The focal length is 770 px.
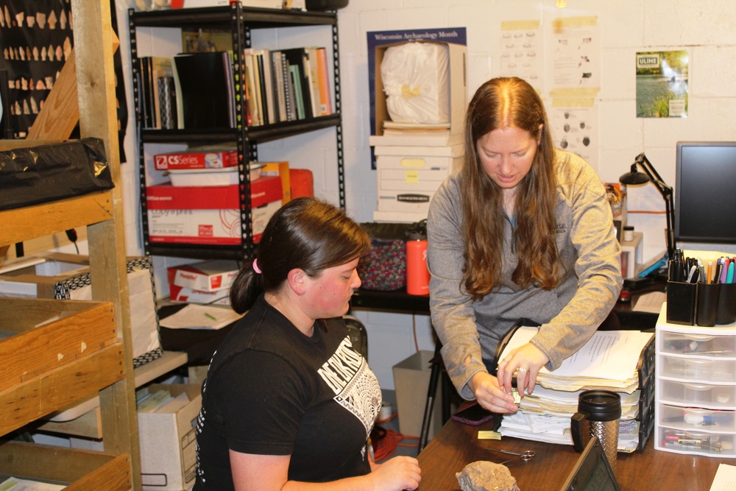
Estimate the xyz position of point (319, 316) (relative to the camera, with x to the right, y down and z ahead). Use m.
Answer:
(-0.09, 0.14, 1.50)

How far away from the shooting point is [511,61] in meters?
3.16

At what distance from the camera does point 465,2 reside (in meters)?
3.20

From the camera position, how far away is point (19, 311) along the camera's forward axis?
196 centimetres

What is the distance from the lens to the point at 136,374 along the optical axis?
2377mm

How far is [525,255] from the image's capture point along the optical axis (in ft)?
6.00

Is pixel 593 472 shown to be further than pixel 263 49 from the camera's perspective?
No

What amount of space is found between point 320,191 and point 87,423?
1673mm

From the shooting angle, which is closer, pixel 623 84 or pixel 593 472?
pixel 593 472

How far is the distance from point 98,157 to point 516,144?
1000 millimetres

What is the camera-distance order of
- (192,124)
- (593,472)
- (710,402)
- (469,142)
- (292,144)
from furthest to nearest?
(292,144), (192,124), (469,142), (710,402), (593,472)

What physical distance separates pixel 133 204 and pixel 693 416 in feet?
7.57

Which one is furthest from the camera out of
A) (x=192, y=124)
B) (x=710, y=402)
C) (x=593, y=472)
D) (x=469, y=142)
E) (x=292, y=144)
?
(x=292, y=144)

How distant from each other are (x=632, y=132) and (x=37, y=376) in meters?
2.34

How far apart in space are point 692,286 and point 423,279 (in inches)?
54.5

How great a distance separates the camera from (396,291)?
9.50ft

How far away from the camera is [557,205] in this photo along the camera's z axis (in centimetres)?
182

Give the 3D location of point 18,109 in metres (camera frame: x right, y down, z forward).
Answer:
(-1.15, -0.45, 2.53)

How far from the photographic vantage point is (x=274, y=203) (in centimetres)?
317

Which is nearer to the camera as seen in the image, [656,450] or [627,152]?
[656,450]

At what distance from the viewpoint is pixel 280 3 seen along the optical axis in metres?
3.13

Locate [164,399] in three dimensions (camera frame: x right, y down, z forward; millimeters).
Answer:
(-728, 550, 2744)

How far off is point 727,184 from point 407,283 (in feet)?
3.92
